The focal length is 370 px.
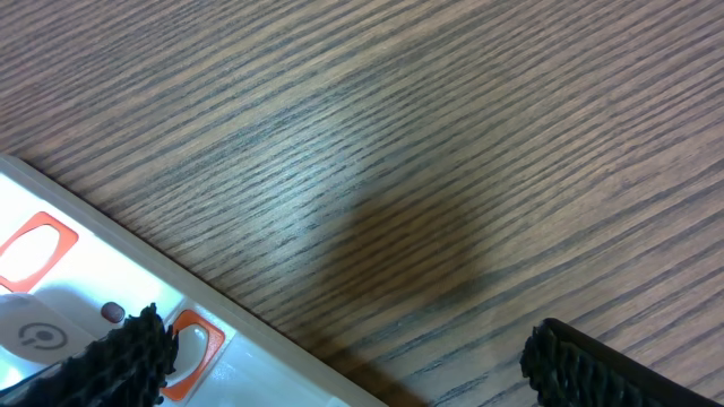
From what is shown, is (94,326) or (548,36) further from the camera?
(548,36)

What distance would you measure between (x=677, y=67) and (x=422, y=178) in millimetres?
104

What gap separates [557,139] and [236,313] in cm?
12.9

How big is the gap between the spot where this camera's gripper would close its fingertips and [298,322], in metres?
0.043

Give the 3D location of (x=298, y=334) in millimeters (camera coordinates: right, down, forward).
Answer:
(-22, 47, 131)

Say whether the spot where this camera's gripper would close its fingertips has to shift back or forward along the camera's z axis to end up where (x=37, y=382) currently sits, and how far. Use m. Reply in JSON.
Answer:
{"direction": "back", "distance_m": 0.034}

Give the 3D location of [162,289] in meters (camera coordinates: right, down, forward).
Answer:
(-0.060, 0.027, 0.111)

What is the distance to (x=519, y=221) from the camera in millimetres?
133

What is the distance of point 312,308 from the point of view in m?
0.131

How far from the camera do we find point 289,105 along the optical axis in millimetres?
134

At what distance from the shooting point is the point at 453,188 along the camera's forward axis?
133mm

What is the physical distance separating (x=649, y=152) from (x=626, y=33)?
1.78 inches

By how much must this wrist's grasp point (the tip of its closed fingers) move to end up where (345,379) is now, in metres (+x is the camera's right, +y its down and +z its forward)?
(-0.004, 0.027, 0.032)

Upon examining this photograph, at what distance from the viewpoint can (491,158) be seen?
13.4cm

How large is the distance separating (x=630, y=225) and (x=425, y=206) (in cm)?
7.5

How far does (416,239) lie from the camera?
0.433 ft

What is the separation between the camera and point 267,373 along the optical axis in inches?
4.33

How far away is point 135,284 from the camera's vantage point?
110mm

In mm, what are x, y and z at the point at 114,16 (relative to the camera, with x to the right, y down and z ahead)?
(-91, -69, 135)

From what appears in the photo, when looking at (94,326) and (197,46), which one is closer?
(94,326)

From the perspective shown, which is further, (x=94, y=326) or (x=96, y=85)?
(x=96, y=85)

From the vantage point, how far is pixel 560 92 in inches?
5.31

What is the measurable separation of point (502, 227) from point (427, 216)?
2.8 centimetres

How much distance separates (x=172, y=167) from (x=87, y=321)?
0.056 metres

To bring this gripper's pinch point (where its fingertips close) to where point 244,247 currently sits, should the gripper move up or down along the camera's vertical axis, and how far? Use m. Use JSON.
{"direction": "up", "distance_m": 0.019}
